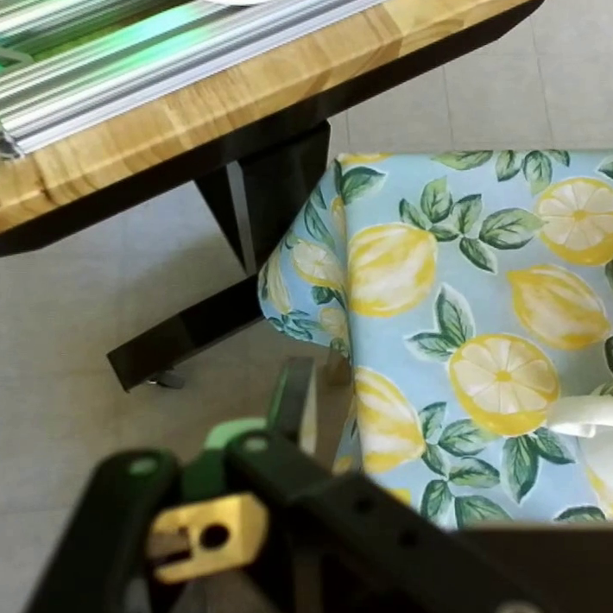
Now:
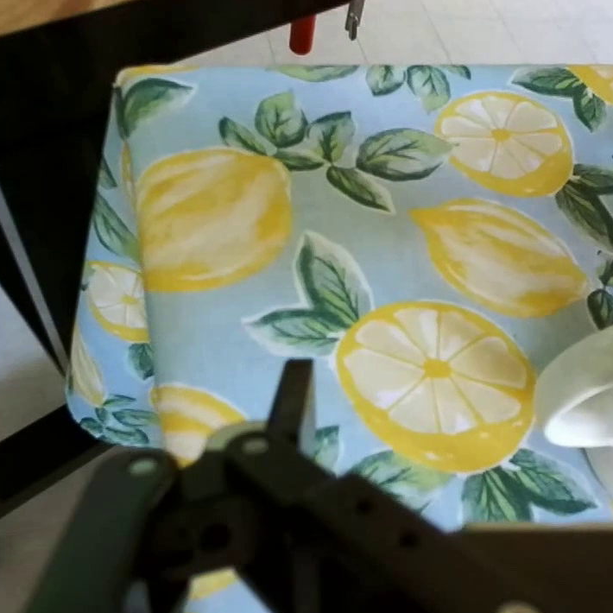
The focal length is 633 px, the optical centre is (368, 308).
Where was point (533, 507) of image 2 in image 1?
[539, 458]
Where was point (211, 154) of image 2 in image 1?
[393, 227]
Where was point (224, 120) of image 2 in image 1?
[402, 201]
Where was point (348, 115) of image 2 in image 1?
[479, 197]
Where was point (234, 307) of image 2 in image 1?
[399, 328]
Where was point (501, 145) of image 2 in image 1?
[577, 223]
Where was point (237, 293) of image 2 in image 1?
[402, 320]
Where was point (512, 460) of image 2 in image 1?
[534, 432]
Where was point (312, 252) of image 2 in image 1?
[445, 297]
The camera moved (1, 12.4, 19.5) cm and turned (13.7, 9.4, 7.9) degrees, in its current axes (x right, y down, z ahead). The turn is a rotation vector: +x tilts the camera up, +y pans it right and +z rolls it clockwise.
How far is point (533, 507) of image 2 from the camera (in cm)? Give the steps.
Match in image 1: (539, 458)
Lens distortion: small
Without the rotation = (539, 458) rotated by (-13.7, -9.4, -7.9) degrees = (471, 602)
Parallax in y = 602 - 507 = 95 px
Pixels from centre = 602 - 308 = 294 px
Depth = (focal length * move down - pixels from centre * move ahead) / parallax = (633 * 12.4 - 294 * 19.5) / 95 = (7849.2 - 5733) / 95 = 2116.2 / 95 = 22.3 cm
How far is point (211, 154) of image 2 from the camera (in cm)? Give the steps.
Match in image 1: (393, 227)
Lens distortion: small
Without the rotation = (393, 227) rotated by (-13.7, -9.4, -7.9) degrees = (288, 383)
Parallax in y = 383 - 154 = 229 px
Pixels from centre = 383 - 308 = 75 px
Depth = (focal length * move down - pixels from centre * move ahead) / parallax = (633 * 12.4 - 75 * 19.5) / 229 = (7849.2 - 1462.5) / 229 = 6386.7 / 229 = 27.9 cm
